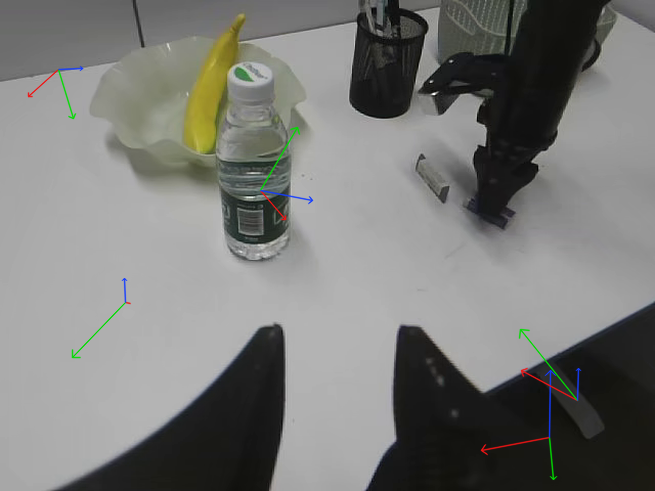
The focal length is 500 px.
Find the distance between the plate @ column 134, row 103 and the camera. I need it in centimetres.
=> About 55.4 centimeters.
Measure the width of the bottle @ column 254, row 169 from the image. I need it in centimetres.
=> About 5.6 centimeters.
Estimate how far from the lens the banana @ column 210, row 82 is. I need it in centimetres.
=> About 55.3 centimeters.
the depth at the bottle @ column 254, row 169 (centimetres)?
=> About 37.5 centimeters.
